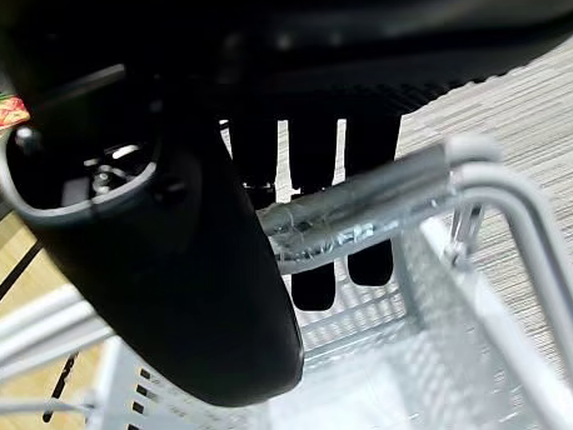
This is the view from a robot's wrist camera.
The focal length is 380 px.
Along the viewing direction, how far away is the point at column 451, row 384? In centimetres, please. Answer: Roughly 29.7 cm
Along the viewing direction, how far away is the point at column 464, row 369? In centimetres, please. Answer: Roughly 26.6 cm
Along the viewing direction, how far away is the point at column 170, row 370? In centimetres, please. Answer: Roughly 7.8 cm
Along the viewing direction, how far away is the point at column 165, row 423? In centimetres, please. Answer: Roughly 27.2 cm
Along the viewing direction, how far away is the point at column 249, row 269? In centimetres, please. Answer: Roughly 6.9 cm
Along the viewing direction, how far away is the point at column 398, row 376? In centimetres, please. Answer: Roughly 35.0 cm
